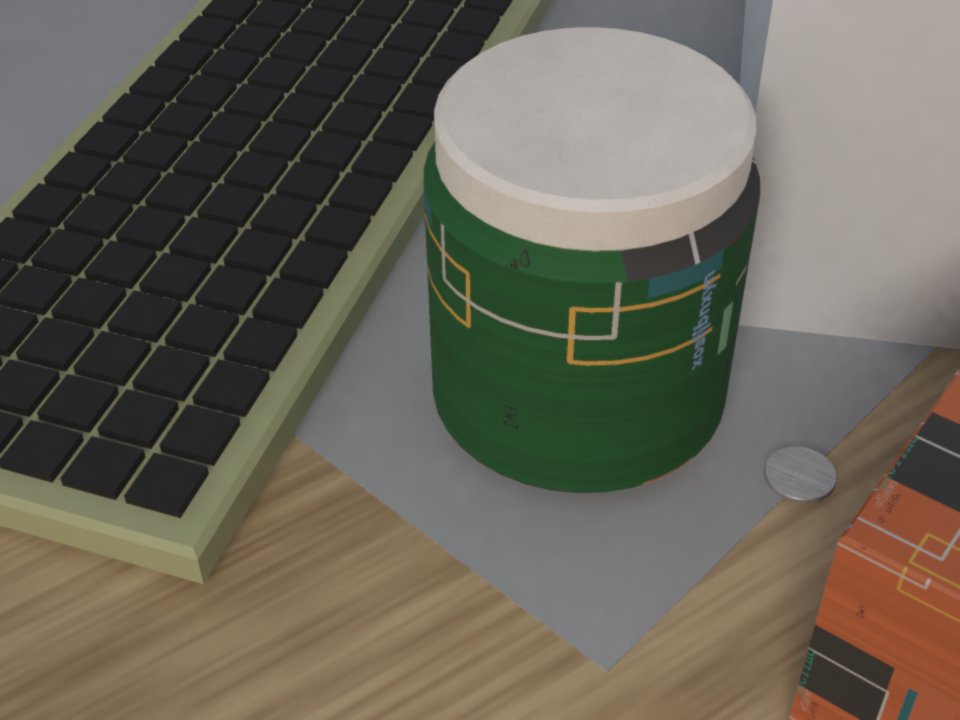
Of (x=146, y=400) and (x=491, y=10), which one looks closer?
(x=146, y=400)

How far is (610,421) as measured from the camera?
1.147 ft

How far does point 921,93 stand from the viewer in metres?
0.359

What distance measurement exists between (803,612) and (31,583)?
20.0 centimetres

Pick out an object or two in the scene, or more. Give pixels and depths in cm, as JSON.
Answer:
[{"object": "jar", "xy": [587, 254], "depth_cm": 31.7}]

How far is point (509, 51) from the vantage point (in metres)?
0.352

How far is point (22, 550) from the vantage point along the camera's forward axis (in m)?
0.365

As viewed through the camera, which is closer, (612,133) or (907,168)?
(612,133)

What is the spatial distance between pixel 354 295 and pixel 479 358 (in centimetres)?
8.0

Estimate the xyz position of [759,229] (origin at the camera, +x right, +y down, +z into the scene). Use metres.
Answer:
(0.082, -0.038, 0.399)

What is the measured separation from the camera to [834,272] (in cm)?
40.5

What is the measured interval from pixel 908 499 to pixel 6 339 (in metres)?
0.257

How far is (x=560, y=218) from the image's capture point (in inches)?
12.19

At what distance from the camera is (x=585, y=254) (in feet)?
1.041

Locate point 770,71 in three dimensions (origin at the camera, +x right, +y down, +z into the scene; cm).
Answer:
(7.7, -7.7, 36.3)

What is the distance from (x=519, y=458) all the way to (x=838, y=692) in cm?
10.4

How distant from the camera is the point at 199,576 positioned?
0.351 meters

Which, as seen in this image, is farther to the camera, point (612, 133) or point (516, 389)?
point (516, 389)
